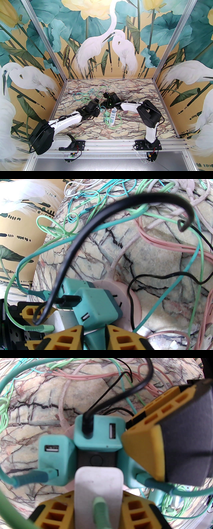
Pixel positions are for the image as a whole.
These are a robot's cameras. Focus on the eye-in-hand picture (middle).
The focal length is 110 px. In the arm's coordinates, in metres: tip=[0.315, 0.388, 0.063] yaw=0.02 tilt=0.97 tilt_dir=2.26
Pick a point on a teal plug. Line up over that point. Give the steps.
Teal plug: at (98, 308)
Spot straight below the gripper: (98, 321)
Error right in the image ~ -0.003 m
Error up in the image ~ 0.012 m
Image right, in the arm's axes = (cos(yaw), sin(yaw)) = (cos(0.02), sin(0.02)) = (1.000, 0.020)
Image up, in the arm's axes = (-sin(yaw), cos(yaw)) = (-0.020, 1.000)
Move = error right * image right + error up * image up = -0.003 * (1.000, 0.020) + 0.012 * (-0.020, 1.000) = (-0.003, 0.012) m
New position = tip + move = (0.315, 0.388) + (-0.003, 0.012) = (0.312, 0.400) m
Length of the move = sqrt((-0.003)**2 + 0.012**2) = 0.012 m
Lined up to begin with (within 0.02 m)? 0.012 < 0.02, so yes
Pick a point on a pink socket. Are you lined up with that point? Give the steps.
Pink socket: at (137, 305)
Spot straight below the gripper: (98, 321)
Error right in the image ~ 0.013 m
Error up in the image ~ 0.009 m
Image right, in the arm's axes = (cos(yaw), sin(yaw)) = (cos(0.02), sin(0.02)) = (1.000, 0.020)
Image up, in the arm's axes = (-sin(yaw), cos(yaw)) = (-0.020, 1.000)
Move = error right * image right + error up * image up = 0.013 * (1.000, 0.020) + 0.009 * (-0.020, 1.000) = (0.013, 0.009) m
New position = tip + move = (0.315, 0.388) + (0.013, 0.009) = (0.328, 0.397) m
Length of the move = sqrt(0.013**2 + 0.009**2) = 0.016 m
Lined up (within 0.02 m)? 0.016 < 0.02, so yes
